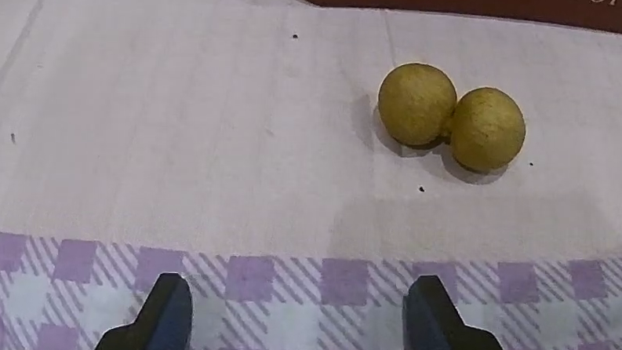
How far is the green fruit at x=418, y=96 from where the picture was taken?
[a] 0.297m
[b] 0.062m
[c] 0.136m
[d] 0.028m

c

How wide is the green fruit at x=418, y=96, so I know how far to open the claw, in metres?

0.023m

